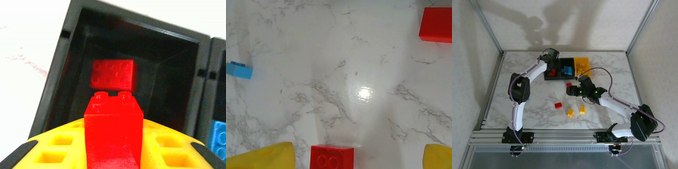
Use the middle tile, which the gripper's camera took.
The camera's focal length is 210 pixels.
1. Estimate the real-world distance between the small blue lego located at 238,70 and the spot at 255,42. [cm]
It's about 6.3 cm.
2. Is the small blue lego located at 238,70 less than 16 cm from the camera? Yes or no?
No.
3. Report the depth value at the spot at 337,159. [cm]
Depth: 22.6 cm.
